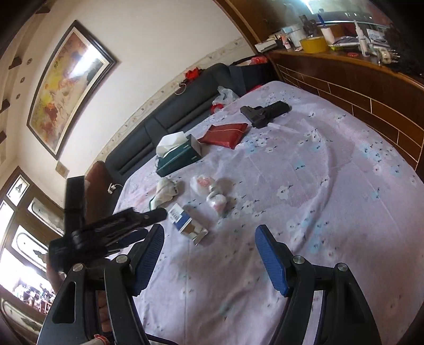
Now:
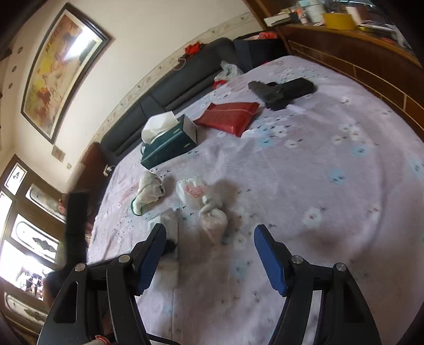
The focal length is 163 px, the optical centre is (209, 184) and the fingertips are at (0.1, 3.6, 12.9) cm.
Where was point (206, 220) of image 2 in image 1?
[212, 201]
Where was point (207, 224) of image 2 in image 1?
[213, 203]
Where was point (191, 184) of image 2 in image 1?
[201, 178]
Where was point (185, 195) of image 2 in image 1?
[197, 185]
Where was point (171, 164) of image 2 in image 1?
[182, 171]
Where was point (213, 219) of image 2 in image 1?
[217, 200]
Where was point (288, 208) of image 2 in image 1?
[267, 188]
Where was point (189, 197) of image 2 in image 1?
[199, 187]
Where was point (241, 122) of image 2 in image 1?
[234, 138]
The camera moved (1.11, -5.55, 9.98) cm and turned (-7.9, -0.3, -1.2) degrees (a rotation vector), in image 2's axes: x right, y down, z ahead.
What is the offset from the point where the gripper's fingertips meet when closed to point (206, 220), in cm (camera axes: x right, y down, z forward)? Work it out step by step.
Same point in image 1: (212, 201)
Lens distortion: small
Corrected for the turn = (212, 201) rotated by (7.9, 0.3, 1.2) degrees = (213, 179)
Disparity in y = 179 - 220 = -41 px
Pixels from centre = 179 - 184 = -5 px
Depth = (focal length · move down - pixels from centre · move ahead) / disparity = (163 · (-5.55) - (-5) · 9.98) / (-41) = (-904.65 - (-49.9)) / (-41) = -854.75 / (-41) = 20.8 cm
Right of the camera ≈ -0.4 cm
Down from the camera ≈ 4.8 cm
Offset = (right, down, depth) - fingertips = (-0.4, 4.8, 20.8) - (0.1, 3.6, 12.9) = (-0.5, 1.2, 7.9) cm
Between the fingers? no
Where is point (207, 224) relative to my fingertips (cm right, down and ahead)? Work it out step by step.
Same point in image 1: (213, 203)
Lens distortion: small
Corrected for the turn = (213, 203) rotated by (7.9, 0.3, 1.2) degrees = (214, 181)
Disparity in y = 181 - 224 = -43 px
Pixels from centre = 181 - 184 = -3 px
Depth = (focal length · move down - pixels from centre · move ahead) / disparity = (163 · (-5.55) - (-3) · 9.98) / (-43) = (-904.65 - (-29.94)) / (-43) = -874.71 / (-43) = 20.3 cm
Right of the camera = (x - centre x) · depth / focal length = (207 - 209) · 20.3 / 163 = -0.2 cm
Down from the camera = (y - centre y) · depth / focal length = (224 - 184) · 20.3 / 163 = 5.0 cm
Offset = (right, down, depth) - fingertips = (-0.2, 5.0, 20.3) - (0.1, 3.6, 12.9) = (-0.3, 1.4, 7.4) cm
Between the fingers? no
